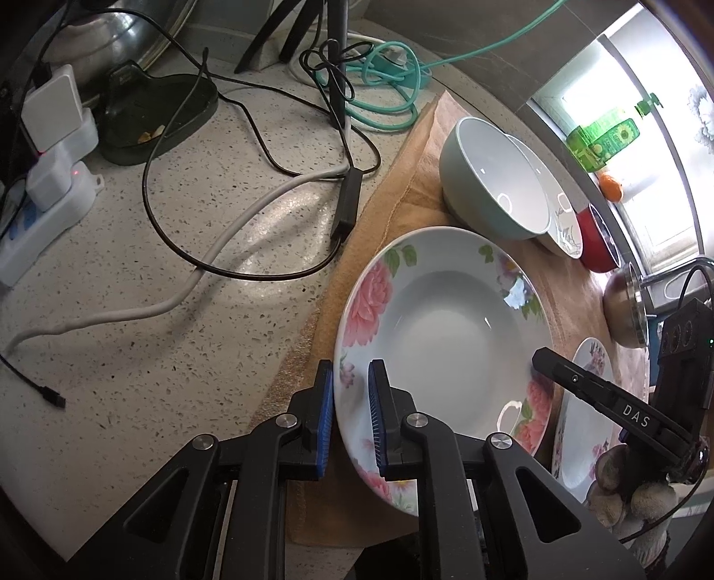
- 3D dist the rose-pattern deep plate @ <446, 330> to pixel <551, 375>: 3.5 inches
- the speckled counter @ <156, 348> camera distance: 5.5 inches
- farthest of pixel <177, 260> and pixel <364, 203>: Pixel <364, 203>
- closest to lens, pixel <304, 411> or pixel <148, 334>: Pixel <304, 411>
